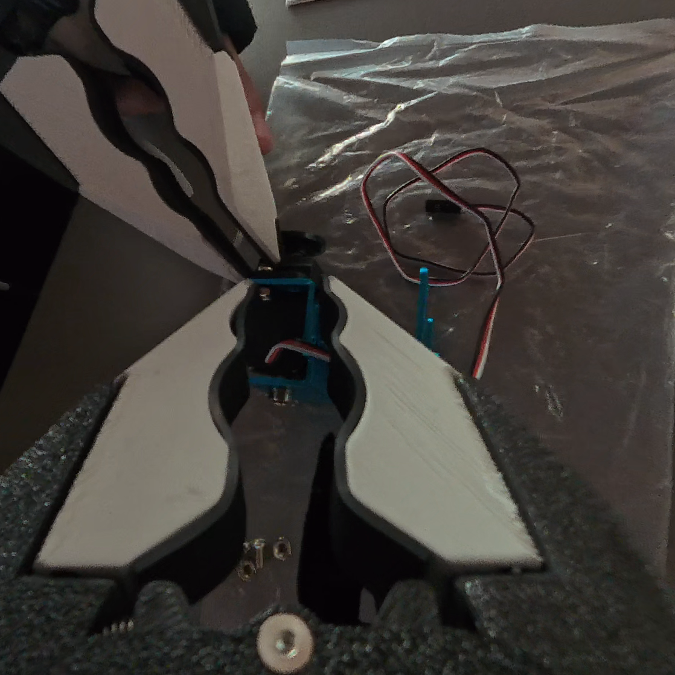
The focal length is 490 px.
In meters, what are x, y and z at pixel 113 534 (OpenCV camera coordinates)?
(-0.031, 0.027, 0.064)

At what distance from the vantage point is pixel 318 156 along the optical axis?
9.09 inches

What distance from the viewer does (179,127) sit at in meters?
0.143

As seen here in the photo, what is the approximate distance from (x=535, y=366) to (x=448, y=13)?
175 mm

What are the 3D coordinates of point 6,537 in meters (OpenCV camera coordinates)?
(-0.045, 0.027, 0.062)

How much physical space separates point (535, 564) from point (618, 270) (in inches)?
6.14

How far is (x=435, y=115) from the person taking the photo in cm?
22.4

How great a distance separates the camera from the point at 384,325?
0.113 m

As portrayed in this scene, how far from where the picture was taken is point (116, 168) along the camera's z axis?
0.150 m

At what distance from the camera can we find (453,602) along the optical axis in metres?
0.064

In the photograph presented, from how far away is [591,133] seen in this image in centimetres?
20.7

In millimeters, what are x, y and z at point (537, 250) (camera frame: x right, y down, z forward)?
(77, -34, 198)

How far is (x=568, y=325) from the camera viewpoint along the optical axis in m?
0.188

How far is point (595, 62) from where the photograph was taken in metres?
0.215
